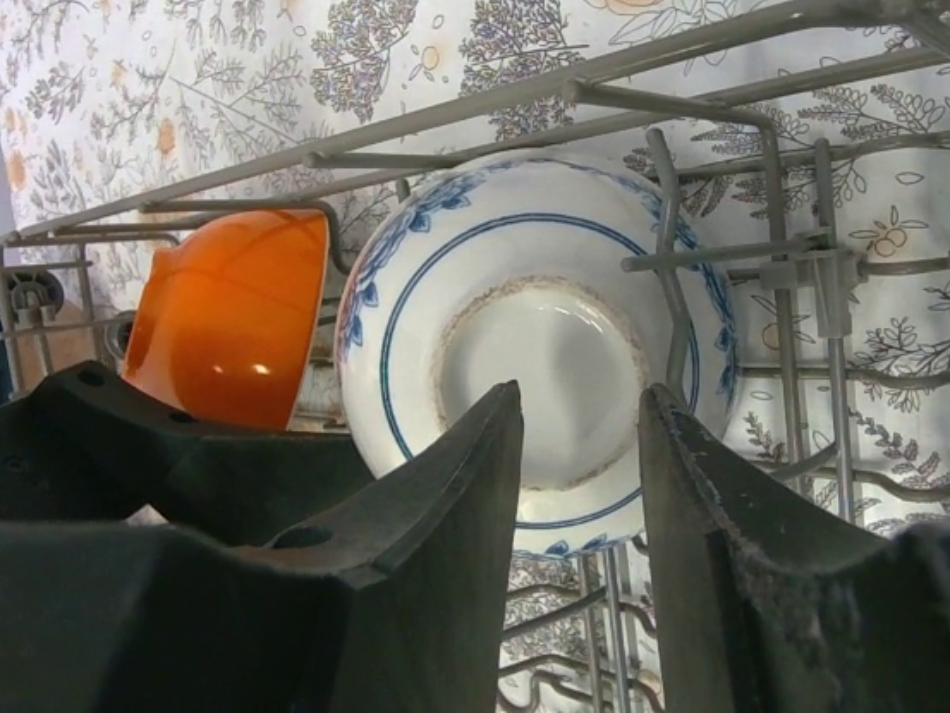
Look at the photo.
tcp to the orange bowl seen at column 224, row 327 along the approach axis, how far
=> ~3.3 inches
How far left or right should I steer the arm to line up with the orange bowl?
=> 5.0 inches to the left
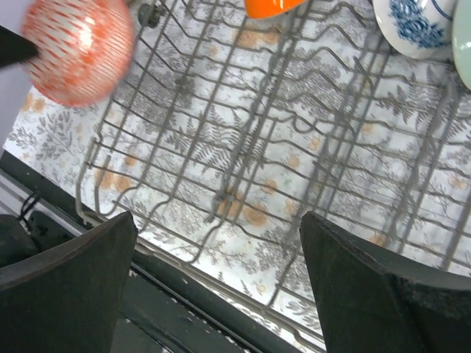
tcp to the blue-and-white bowl seen at column 413, row 21 along the approach axis, how far
=> ~9.0 inches
How far left or right should I steer the arm to line up with the blue-and-white bowl seen at column 413, row 21?
=> 7.4 inches to the right
